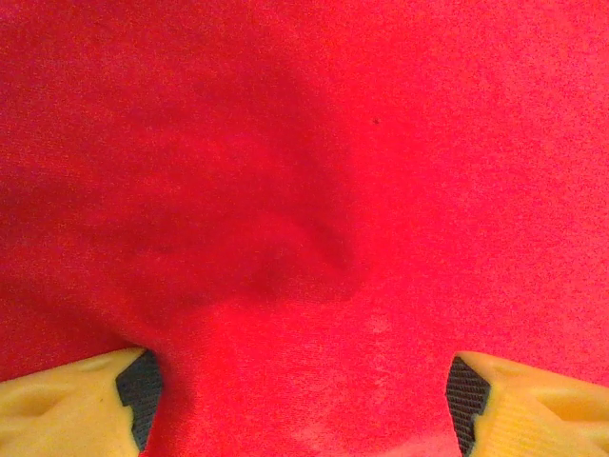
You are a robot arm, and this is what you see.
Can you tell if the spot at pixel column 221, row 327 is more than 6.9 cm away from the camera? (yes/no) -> Yes
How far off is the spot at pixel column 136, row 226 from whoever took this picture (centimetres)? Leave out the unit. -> 8.7
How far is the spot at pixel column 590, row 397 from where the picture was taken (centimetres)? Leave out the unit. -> 6.9
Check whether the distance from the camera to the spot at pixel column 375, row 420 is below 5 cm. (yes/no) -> No
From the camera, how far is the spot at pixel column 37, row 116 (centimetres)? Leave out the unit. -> 7.9
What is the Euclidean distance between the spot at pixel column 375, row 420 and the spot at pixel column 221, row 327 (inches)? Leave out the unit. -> 2.2
